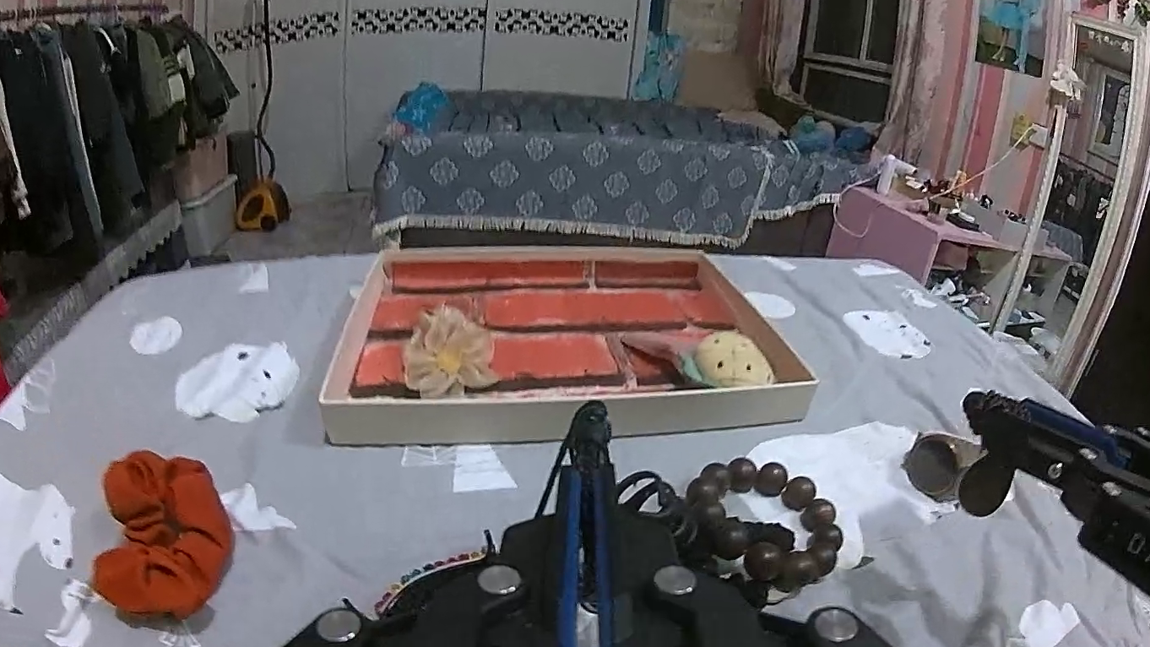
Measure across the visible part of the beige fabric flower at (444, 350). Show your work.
True size ≈ 6.5 cm
Endpoints: (403, 354), (493, 346)
Apparent size = √((493 - 403)² + (354 - 346)²) = 90 px
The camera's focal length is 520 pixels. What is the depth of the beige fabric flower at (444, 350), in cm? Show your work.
Depth = focal length × true size / apparent size = 520 × 6.5 / 90 = 37.6 cm
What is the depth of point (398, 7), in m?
2.666
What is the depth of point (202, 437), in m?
0.275
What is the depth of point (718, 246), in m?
1.790
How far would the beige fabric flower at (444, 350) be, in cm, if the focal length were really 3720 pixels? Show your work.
Depth = focal length × true size / apparent size = 3720 × 6.5 / 90 = 268.7 cm
